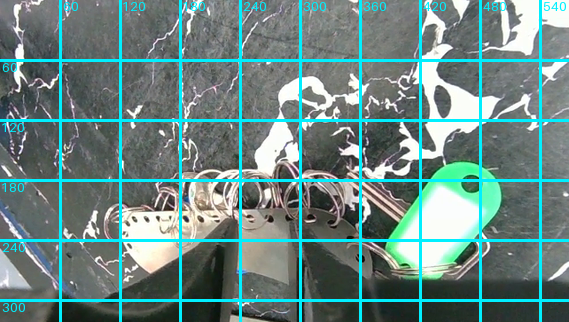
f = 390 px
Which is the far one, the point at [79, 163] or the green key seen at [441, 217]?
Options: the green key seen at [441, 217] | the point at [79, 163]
the point at [79, 163]
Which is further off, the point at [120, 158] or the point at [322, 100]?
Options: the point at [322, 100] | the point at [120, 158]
the point at [120, 158]
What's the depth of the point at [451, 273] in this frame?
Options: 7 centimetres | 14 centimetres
14 centimetres
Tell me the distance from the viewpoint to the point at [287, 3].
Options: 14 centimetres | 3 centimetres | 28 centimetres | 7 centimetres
14 centimetres
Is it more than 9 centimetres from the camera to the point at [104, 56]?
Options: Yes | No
Yes
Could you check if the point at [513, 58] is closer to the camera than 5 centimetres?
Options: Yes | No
No
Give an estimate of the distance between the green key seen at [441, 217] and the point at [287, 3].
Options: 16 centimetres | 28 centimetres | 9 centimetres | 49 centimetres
9 centimetres
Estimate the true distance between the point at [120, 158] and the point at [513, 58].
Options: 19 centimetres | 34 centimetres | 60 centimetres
19 centimetres
